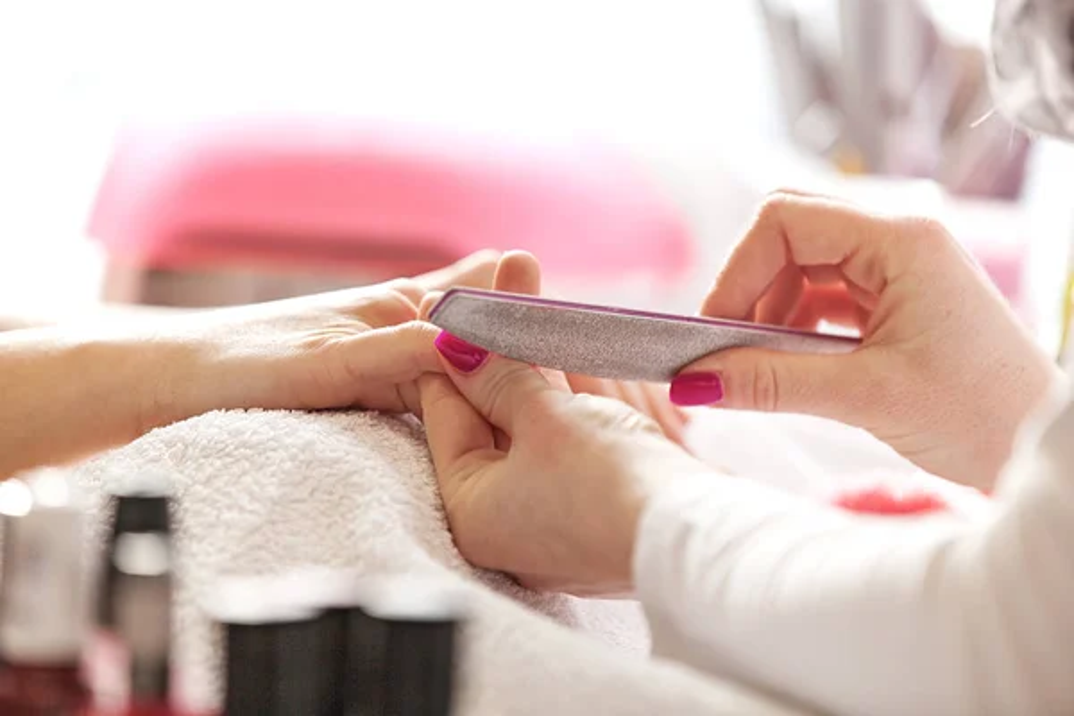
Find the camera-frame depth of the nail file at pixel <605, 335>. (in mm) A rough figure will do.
approx. 645 mm
